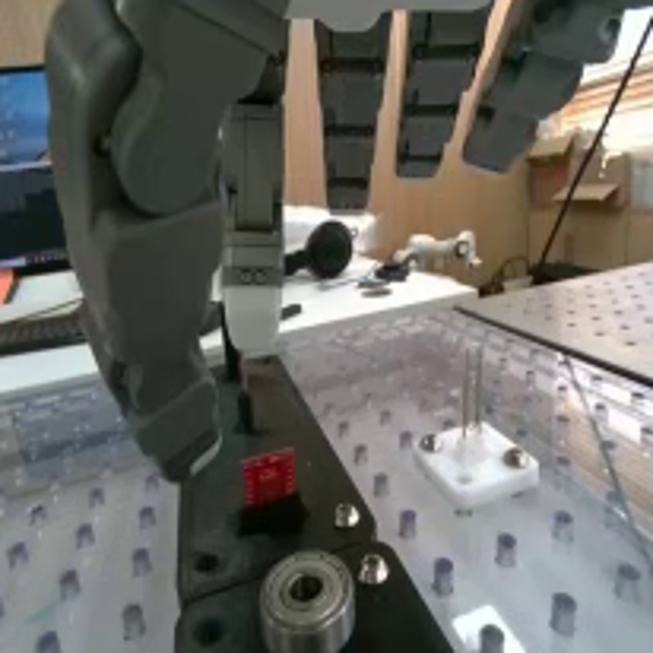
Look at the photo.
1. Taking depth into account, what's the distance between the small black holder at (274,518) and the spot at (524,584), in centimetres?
8.5 centimetres
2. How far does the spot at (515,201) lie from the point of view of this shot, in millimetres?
3261 millimetres
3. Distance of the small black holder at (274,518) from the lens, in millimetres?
159 millimetres
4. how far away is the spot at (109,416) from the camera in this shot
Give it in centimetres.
28.8 centimetres
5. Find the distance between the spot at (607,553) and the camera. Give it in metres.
0.145 metres
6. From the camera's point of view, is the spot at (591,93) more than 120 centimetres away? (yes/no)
yes
